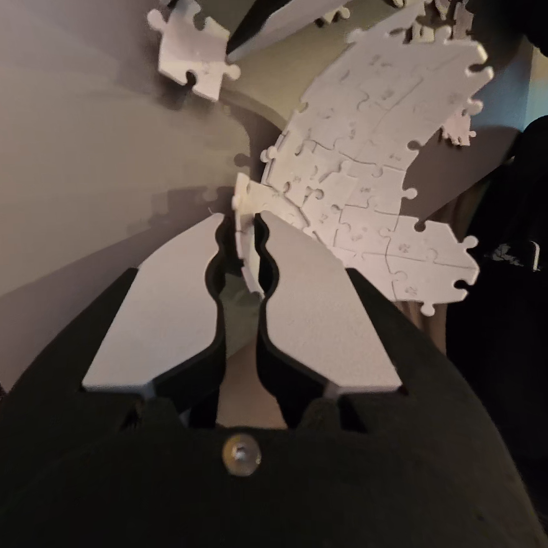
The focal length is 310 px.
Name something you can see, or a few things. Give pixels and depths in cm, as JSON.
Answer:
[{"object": "half-built puzzle ball", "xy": [368, 191], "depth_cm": 16.9}]

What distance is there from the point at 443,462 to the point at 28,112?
0.462 feet

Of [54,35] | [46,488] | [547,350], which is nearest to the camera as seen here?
[46,488]

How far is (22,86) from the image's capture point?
3.38 inches

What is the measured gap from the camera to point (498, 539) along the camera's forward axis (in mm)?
49

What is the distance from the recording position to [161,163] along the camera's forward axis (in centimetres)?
11.9

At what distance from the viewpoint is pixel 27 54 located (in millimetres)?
84

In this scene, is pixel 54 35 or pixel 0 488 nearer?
pixel 0 488

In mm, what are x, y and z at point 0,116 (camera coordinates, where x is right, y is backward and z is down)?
(-87, -84, -50)

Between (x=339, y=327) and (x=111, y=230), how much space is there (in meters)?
0.091

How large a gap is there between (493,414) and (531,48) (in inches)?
14.29

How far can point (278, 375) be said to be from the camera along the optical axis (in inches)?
2.89

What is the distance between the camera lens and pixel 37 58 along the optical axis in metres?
0.086

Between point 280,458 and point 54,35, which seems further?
point 54,35

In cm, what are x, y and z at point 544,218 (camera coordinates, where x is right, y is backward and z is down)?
(22.8, -28.7, -5.1)

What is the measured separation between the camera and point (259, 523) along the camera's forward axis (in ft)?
0.152

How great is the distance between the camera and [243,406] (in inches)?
7.41

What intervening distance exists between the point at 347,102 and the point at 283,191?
1.97 inches
